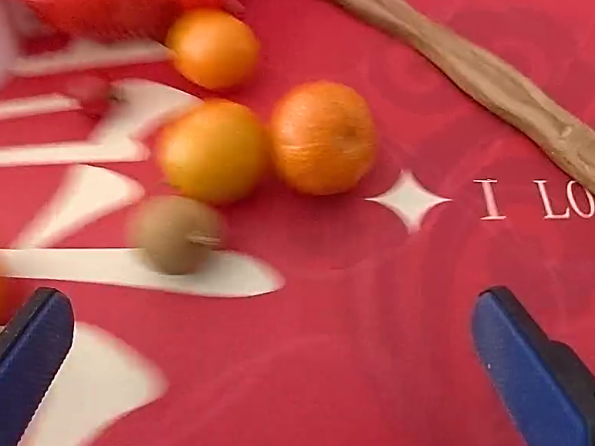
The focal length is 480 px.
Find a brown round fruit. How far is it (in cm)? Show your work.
Position in the image: (176, 234)
Edge pixels: (140, 205), (208, 258)
Span in the image = √((208 - 140)² + (258 - 205)²) = 86 px
Physical span ≈ 2.7 cm
Distance = focal length · physical span / span in the image = 480 · 2.7 / 86 = 15.1 cm
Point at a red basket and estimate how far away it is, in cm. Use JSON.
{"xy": [133, 4], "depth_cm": 20.1}
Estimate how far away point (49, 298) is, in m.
0.101
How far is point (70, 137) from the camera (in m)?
0.197
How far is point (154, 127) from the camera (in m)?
0.198
